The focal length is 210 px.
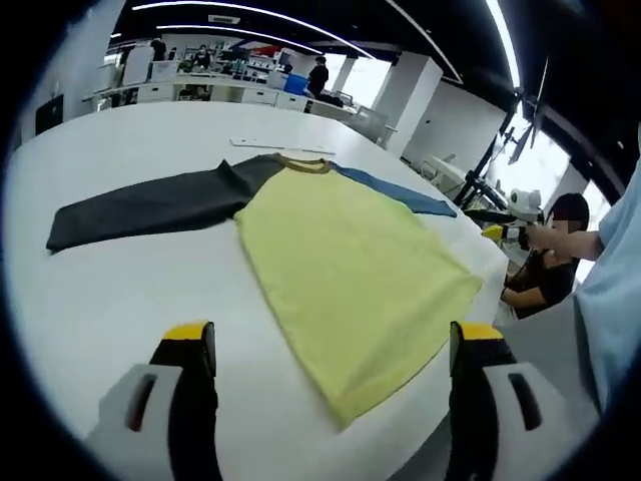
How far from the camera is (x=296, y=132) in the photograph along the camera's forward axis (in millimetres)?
633

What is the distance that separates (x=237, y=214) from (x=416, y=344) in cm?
25.8

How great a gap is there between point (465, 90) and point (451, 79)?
0.441 meters

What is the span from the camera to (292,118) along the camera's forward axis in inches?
31.50

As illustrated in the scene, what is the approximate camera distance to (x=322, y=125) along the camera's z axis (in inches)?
34.11

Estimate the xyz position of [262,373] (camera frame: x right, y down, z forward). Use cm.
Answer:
(-5.1, 10.5, 12.9)

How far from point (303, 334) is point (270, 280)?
2.42 inches

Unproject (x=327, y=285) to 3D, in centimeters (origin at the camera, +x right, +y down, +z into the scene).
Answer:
(-0.4, 5.2, 21.8)

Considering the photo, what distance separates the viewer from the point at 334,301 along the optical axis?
0.675ft

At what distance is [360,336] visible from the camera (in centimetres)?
18.4

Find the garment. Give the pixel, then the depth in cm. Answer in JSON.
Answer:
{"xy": [342, 270], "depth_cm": 24.2}

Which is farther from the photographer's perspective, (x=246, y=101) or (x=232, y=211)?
(x=246, y=101)

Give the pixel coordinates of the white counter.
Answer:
(120, 301)

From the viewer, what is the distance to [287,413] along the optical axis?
0.363ft

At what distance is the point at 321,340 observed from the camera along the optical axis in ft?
0.552

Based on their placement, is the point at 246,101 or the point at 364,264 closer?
the point at 364,264

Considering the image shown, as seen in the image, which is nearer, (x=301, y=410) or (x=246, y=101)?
(x=301, y=410)

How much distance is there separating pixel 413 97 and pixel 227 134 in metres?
4.383

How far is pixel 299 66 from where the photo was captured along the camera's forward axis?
517.0 centimetres
